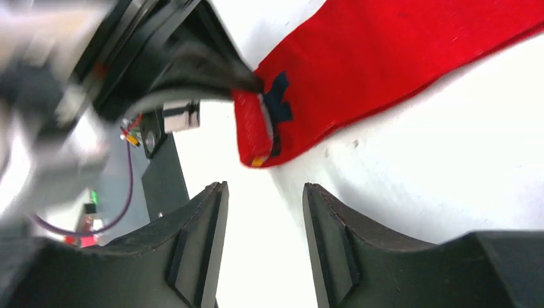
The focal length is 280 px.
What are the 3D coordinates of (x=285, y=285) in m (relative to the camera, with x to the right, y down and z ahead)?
(0.012, 0.102, 0.214)

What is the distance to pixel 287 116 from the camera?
195 mm

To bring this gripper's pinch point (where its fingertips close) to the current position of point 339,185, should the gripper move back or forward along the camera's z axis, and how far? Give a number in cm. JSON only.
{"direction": "forward", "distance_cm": 2.9}

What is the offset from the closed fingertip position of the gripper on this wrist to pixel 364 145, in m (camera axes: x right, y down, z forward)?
(0.059, -0.023, 0.016)

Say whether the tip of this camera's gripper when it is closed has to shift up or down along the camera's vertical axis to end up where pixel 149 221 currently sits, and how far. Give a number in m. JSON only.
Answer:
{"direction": "down", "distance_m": 0.086}

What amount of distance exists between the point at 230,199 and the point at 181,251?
0.650ft

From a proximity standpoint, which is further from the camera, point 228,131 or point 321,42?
point 228,131

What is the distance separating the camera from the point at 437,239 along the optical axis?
13.6 centimetres

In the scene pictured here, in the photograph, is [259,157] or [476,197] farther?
[259,157]

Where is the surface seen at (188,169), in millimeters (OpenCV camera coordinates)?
(-97, 19, 335)

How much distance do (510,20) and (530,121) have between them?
4.2 centimetres

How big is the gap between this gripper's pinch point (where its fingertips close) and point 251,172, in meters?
0.097

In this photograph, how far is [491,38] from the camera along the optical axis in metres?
0.117

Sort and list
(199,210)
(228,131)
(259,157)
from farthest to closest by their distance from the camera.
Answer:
1. (228,131)
2. (259,157)
3. (199,210)

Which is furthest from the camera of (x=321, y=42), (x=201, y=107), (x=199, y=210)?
(x=201, y=107)

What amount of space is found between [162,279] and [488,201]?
13.4 centimetres

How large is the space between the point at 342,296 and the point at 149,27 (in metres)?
0.121

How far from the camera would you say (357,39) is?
0.514ft

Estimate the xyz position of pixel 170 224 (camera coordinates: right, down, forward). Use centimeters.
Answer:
(-3.1, 2.2, 8.6)

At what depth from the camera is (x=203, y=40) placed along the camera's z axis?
0.594 ft

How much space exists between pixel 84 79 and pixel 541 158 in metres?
0.196

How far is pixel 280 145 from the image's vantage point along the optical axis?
0.200 meters

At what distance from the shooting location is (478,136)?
0.124 meters

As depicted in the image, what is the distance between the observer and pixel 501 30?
4.53 inches

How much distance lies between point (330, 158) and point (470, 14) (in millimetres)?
102

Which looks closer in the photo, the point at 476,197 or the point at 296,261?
the point at 476,197

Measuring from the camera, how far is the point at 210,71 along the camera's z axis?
170mm
